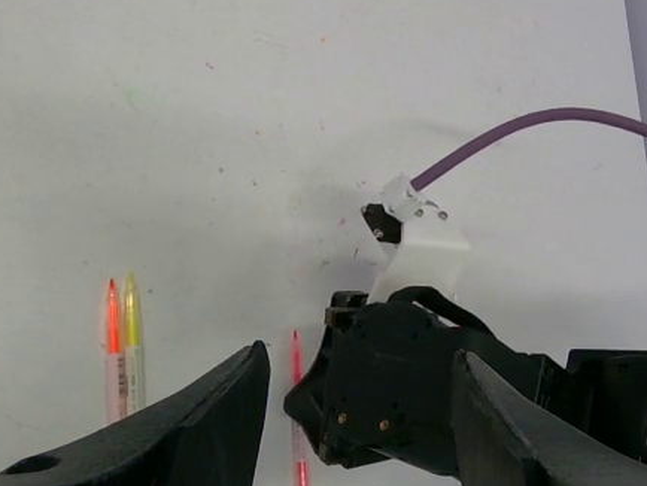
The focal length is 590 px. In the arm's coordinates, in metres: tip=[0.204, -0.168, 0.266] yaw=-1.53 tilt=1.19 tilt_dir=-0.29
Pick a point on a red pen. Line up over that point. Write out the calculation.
Red pen: pixel (300, 479)
Where the gripper would land: (102, 382)
Gap right in the picture ≈ 0.140 m
Gap up in the picture ≈ -0.064 m
Picture right, in the arm's axes = (cos(yaw), sin(yaw)) = (cos(-1.53), sin(-1.53)) = (0.041, -0.999)
Picture up, in the arm's axes = (-sin(yaw), cos(yaw)) = (0.999, 0.041)
Move = gap right · picture right + gap up · picture up = 0.140 · (0.041, -0.999) + (-0.064) · (0.999, 0.041) = (-0.058, -0.142) m
Goal = tip + move = (0.204, -0.168) + (-0.058, -0.142) = (0.146, -0.310) m
Length of the move = √((-0.058)² + (-0.142)²) = 0.153 m
Already lined up (within 0.02 m)? 0.153 ≥ 0.02, so no
